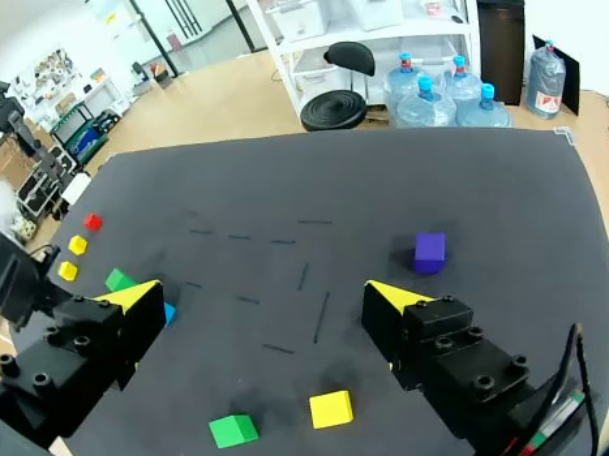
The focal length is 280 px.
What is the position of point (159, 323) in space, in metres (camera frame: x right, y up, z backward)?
(-0.058, -0.042, -0.099)

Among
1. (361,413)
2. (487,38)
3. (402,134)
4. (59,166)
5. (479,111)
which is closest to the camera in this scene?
(361,413)

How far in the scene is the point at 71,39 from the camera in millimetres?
2226

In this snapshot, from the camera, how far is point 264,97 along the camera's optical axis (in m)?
2.146

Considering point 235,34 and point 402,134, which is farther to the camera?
point 235,34

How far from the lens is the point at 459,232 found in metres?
0.279

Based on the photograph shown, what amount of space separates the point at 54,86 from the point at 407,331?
461.4cm

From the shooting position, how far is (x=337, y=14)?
4.255 feet

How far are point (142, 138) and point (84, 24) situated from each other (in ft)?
8.708

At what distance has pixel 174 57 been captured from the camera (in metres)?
3.185

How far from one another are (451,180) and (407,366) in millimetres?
308

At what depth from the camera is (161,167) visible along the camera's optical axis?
55.5 centimetres

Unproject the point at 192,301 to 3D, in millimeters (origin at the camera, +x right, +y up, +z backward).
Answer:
(-143, -101, -333)

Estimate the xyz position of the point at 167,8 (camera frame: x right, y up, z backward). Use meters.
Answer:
(-1.766, 2.885, -2.446)

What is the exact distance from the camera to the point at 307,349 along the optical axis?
0.861 feet

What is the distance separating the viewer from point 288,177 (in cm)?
40.8

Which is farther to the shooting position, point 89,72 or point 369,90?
point 89,72

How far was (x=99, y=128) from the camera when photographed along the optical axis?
2818mm

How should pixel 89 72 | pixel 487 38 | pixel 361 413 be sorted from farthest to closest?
pixel 89 72 → pixel 487 38 → pixel 361 413

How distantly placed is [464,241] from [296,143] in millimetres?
308

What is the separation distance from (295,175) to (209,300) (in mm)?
218

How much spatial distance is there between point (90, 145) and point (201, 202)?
3709mm

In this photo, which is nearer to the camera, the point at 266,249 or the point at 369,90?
the point at 266,249
